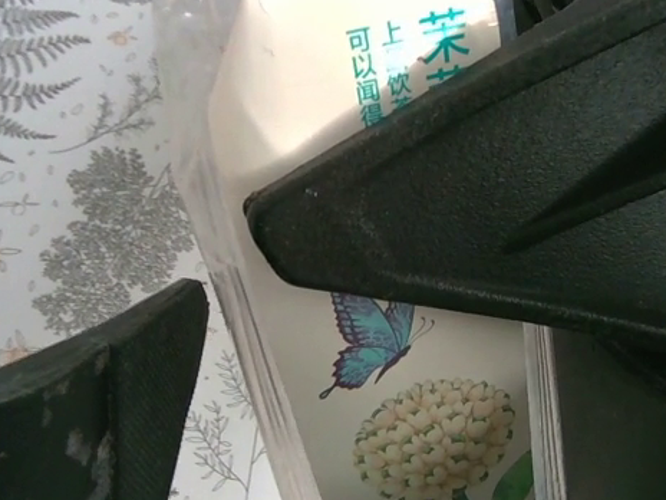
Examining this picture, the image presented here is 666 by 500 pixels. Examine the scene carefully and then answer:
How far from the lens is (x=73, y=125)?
356 mm

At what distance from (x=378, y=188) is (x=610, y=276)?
0.037m

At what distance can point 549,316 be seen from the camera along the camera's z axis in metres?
0.079

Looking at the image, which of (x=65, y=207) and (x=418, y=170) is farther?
(x=65, y=207)

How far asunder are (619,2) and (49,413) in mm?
91

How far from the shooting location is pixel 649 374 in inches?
3.48

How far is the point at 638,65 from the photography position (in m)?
0.070

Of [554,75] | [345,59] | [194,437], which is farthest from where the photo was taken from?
[194,437]

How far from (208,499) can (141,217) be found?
17.2 cm

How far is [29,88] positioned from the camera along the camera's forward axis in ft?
1.159

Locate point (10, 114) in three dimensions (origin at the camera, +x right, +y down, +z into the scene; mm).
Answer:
(-197, -83, 347)

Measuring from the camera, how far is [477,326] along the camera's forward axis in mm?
101

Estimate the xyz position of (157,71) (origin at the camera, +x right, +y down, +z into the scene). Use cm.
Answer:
(-11.9, -12.2, 38.1)

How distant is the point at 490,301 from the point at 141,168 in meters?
0.326

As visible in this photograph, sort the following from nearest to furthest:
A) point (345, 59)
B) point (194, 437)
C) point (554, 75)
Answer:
point (554, 75) → point (345, 59) → point (194, 437)

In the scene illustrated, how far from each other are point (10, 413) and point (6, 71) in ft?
1.143

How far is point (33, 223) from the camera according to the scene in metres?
0.337

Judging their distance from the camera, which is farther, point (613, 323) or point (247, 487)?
point (247, 487)

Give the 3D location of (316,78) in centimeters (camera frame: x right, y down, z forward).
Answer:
(-0.3, -2.8, 9.2)

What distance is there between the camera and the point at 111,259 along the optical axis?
345 mm

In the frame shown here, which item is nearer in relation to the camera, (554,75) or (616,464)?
(554,75)

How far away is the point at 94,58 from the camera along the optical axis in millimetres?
370
